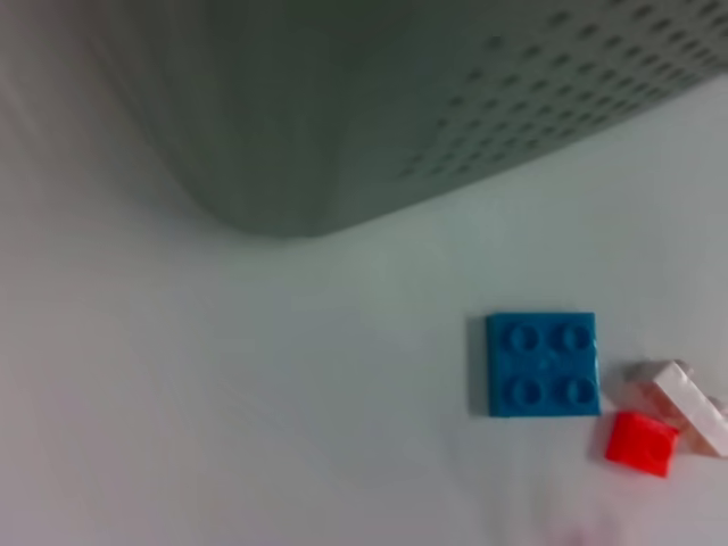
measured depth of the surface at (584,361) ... 20.8 cm.
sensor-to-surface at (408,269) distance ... 21.3 cm.
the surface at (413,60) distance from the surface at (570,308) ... 14.2 cm.
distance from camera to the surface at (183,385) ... 20.0 cm.
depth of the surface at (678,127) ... 23.1 cm.
